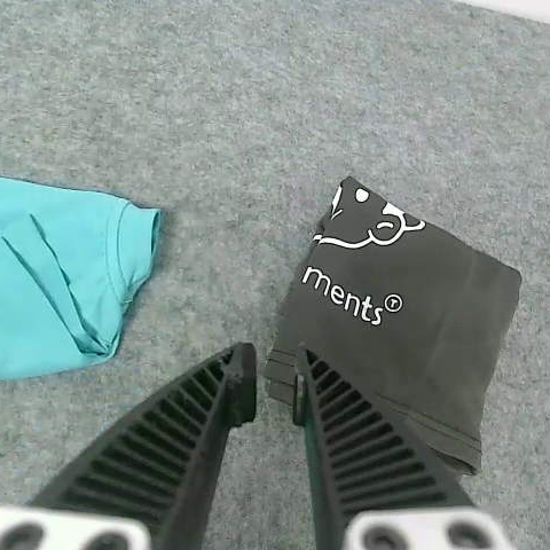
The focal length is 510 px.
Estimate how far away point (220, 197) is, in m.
0.374
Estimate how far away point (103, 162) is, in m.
0.361
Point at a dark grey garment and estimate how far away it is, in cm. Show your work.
Pixel: (402, 306)
Endpoints: (293, 280), (495, 361)
Span in pixels = sqrt((495 - 293)^2 + (361 - 280)^2) = 218 px
True span: about 15.1 cm
Distance from the camera = focal length * true span / span in pixels = 510 * 15.1 / 218 = 35.3 cm
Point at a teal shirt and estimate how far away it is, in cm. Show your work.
Pixel: (29, 269)
Endpoints: (37, 185), (37, 375)
Span in pixels = 375 - 185 = 190 px
True span: about 12.5 cm
Distance from the camera = focal length * true span / span in pixels = 510 * 12.5 / 190 = 33.6 cm
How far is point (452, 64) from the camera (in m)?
0.475
